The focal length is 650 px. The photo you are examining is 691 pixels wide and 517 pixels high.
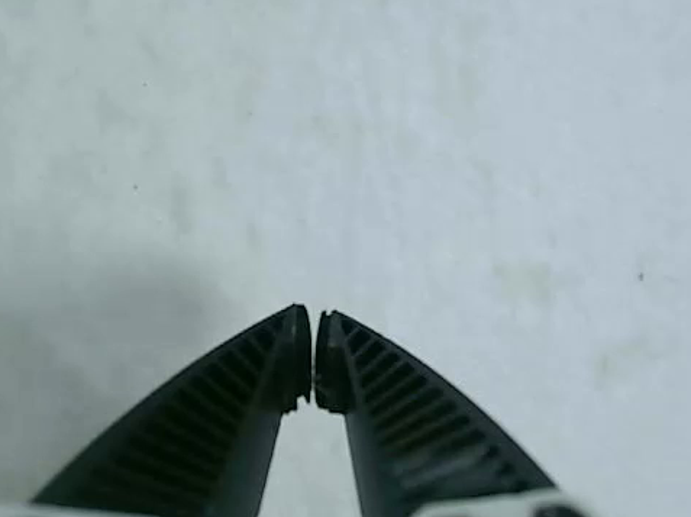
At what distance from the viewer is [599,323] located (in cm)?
22.4

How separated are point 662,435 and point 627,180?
90 mm

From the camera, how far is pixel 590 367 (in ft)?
0.726

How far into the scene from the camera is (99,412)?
154 mm

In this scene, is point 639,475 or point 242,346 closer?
point 242,346

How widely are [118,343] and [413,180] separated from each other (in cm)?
9.6

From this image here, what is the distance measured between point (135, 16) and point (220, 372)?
4.19 inches

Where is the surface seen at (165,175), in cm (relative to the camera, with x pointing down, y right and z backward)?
(-2.1, -4.6, -16.6)

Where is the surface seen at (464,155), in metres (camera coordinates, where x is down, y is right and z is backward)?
(-0.033, 0.038, -0.206)

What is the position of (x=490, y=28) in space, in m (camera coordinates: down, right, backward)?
(-0.077, 0.048, -0.215)

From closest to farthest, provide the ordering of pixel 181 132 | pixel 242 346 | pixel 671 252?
pixel 242 346 < pixel 181 132 < pixel 671 252

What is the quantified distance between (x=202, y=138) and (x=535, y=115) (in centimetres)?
11.5

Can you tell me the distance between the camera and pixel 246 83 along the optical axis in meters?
0.178

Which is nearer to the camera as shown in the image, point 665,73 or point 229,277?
point 229,277

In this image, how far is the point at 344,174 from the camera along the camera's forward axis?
18.8 cm

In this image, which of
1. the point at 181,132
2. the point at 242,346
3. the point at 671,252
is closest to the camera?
the point at 242,346

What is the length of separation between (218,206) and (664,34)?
0.612ft

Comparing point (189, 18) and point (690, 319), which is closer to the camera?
point (189, 18)

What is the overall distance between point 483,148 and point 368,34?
5.2 centimetres

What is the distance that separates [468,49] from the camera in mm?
211

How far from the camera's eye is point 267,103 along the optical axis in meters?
0.180

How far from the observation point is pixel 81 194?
0.158 metres

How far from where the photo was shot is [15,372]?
0.149 meters
